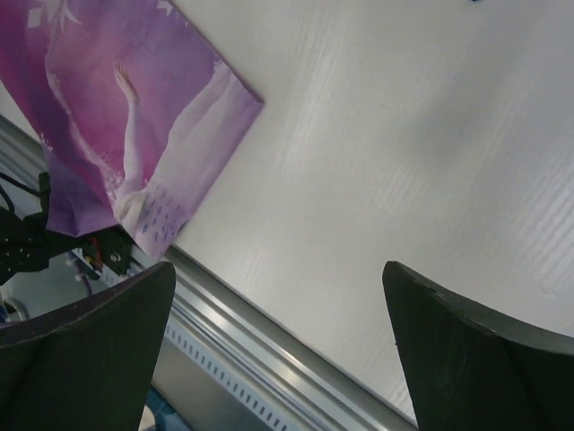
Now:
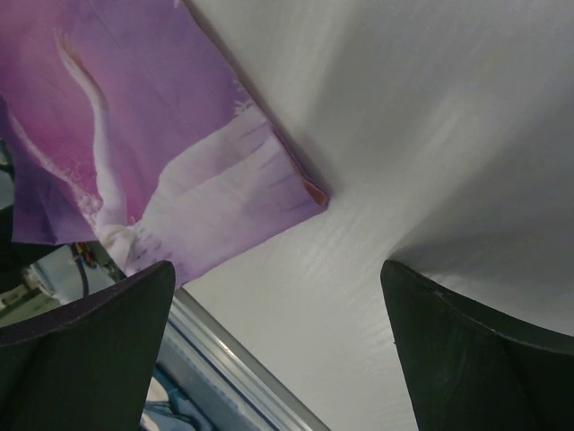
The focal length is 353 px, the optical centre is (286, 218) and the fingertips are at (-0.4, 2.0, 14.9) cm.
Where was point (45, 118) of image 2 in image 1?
[95, 119]
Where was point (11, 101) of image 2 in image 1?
[75, 110]
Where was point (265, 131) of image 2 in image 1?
[229, 73]
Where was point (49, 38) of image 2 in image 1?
[109, 67]
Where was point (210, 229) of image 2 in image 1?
[200, 157]
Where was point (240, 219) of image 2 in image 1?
[217, 137]
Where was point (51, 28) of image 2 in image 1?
[112, 61]
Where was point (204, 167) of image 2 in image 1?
[197, 112]
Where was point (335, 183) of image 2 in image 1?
[265, 93]
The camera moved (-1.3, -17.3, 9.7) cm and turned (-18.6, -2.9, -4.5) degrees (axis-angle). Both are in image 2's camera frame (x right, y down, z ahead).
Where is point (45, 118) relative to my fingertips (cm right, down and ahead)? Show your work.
In image 1: (95, 119)
Lens distortion: small
Corrected for the turn = (95, 119) rotated by (18.6, 2.9, 4.5) degrees = (102, -35)
Disparity in y = -35 - 118 = -153 px
Pixels from centre = -35 - 218 = -253 px
Depth = (focal length * move down - pixels from centre * move ahead) / disparity = (353 * (-17.3) - (-253) * 9.7) / (-153) = (-6106.9 - (-2454.1)) / (-153) = -3652.8 / (-153) = 23.9 cm
Right of the camera ≈ -16.6 cm
Down from the camera ≈ -6.8 cm
Offset = (right, down, depth) - fingertips = (-16.6, -6.8, 23.9) - (-0.4, 2.0, 14.9) = (-16.2, -8.8, 9.0) cm
Would the fingertips close on that exact spot? no
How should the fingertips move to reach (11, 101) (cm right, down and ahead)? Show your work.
In image 1: (75, 110)
Lens distortion: small
Corrected for the turn = (75, 110) rotated by (18.6, 2.9, 4.5) degrees = (78, -48)
Disparity in y = -48 - 101 = -149 px
Pixels from centre = -48 - 218 = -266 px
Depth = (focal length * move down - pixels from centre * move ahead) / disparity = (353 * (-17.3) - (-266) * 9.7) / (-149) = (-6106.9 - (-2580.2)) / (-149) = -3526.7 / (-149) = 23.7 cm
Right of the camera ≈ -18.8 cm
Down from the camera ≈ -8.0 cm
Offset = (right, down, depth) - fingertips = (-18.8, -8.0, 23.7) - (-0.4, 2.0, 14.9) = (-18.4, -10.0, 8.8) cm
Would the fingertips close on that exact spot? no
